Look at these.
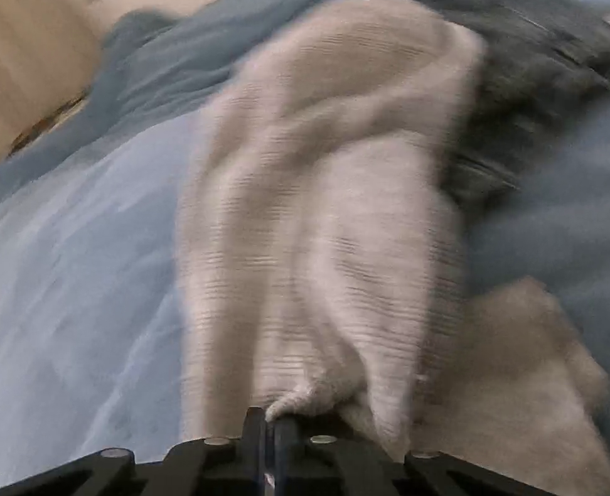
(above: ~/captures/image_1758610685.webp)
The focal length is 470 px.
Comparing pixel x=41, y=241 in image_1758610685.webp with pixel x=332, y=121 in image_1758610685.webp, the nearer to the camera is pixel x=332, y=121 in image_1758610685.webp.
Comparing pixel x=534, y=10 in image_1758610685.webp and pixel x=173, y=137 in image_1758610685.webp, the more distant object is pixel x=173, y=137 in image_1758610685.webp.
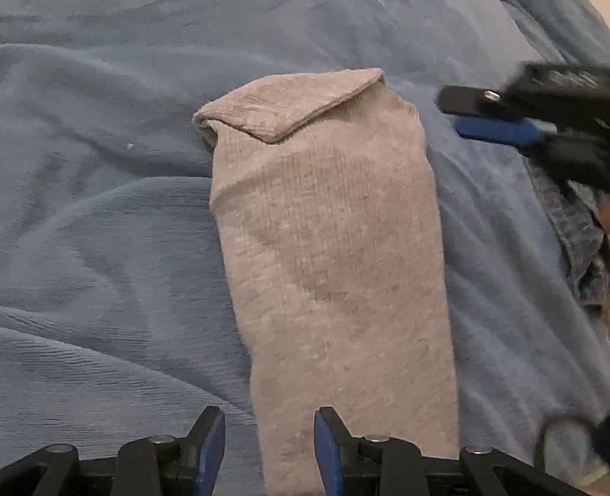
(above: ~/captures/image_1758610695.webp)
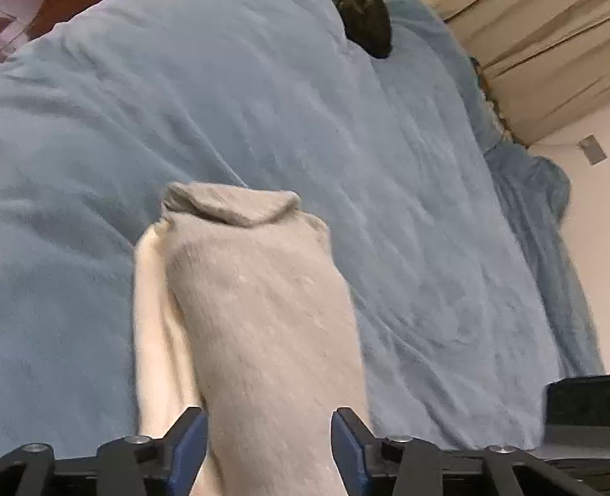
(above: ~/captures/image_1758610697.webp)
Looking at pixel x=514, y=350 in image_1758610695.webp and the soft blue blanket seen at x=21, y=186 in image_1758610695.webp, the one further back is pixel x=514, y=350 in image_1758610695.webp.
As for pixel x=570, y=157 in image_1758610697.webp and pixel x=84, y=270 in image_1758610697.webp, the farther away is pixel x=570, y=157 in image_1758610697.webp.
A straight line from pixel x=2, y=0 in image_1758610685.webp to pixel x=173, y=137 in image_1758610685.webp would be 161 centimeters long.
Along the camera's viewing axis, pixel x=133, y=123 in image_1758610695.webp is 25 centimeters out.
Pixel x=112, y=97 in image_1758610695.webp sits 25 centimeters from the camera.
